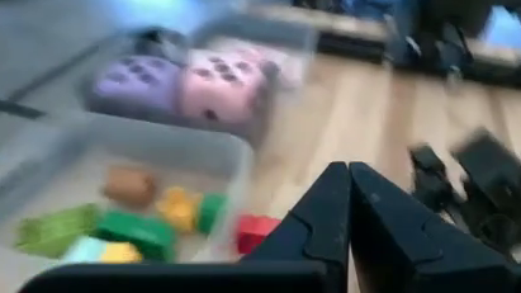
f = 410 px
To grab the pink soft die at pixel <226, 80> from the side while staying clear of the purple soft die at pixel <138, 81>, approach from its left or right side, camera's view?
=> Right.
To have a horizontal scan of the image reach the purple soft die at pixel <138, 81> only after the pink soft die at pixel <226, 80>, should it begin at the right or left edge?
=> Right.
